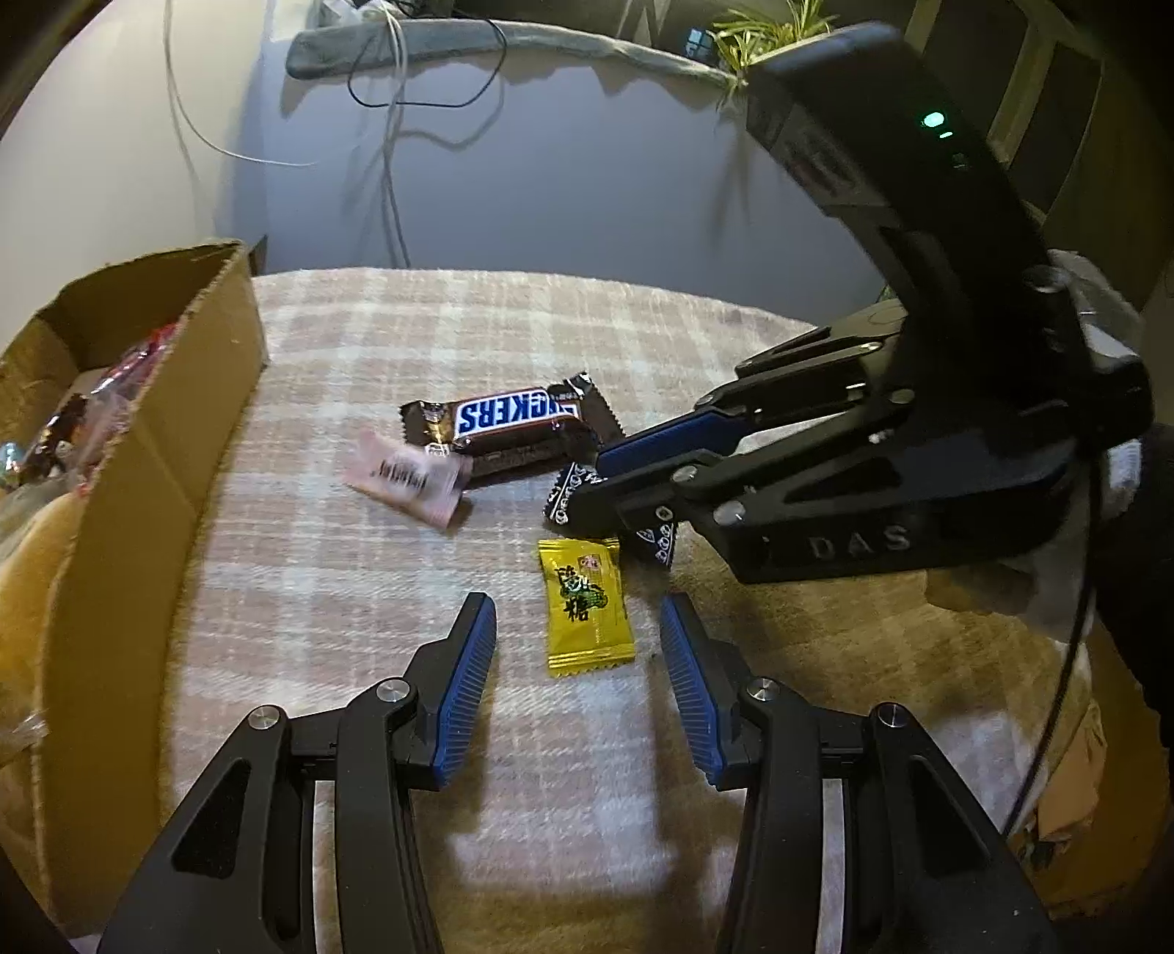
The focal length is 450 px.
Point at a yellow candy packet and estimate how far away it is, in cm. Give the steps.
Pixel: (588, 630)
Opposite edges: (581, 540), (592, 668)
Size in the image = √((592 − 581)² + (668 − 540)²) = 128 px
Real size ≈ 4.3 cm
Depth = focal length × real size ÷ size in the image = 450 × 4.3 ÷ 128 = 15.1 cm
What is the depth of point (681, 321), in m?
0.275
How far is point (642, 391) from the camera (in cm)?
22.3
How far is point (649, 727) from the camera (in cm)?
12.8
